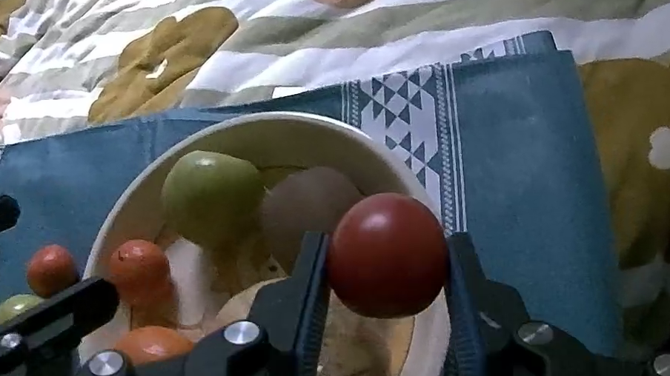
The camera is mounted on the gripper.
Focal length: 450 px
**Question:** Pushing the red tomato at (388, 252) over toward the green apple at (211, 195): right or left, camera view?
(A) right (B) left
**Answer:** B

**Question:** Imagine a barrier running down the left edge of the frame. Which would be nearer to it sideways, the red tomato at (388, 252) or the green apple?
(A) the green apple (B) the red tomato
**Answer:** A

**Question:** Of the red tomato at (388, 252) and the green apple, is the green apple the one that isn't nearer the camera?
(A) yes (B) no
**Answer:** A

